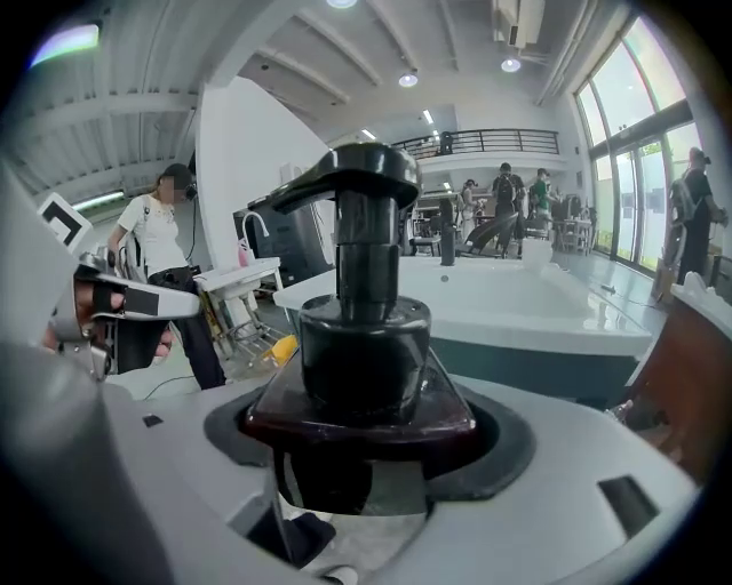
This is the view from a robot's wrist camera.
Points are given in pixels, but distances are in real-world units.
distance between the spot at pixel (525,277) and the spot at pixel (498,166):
574 centimetres.
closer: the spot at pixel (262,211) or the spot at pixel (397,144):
The spot at pixel (262,211).
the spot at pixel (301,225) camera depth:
142 centimetres.
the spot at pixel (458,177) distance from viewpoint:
452 centimetres.
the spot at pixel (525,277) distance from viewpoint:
34 centimetres.
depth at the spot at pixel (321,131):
504 centimetres.
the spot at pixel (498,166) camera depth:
352 centimetres.
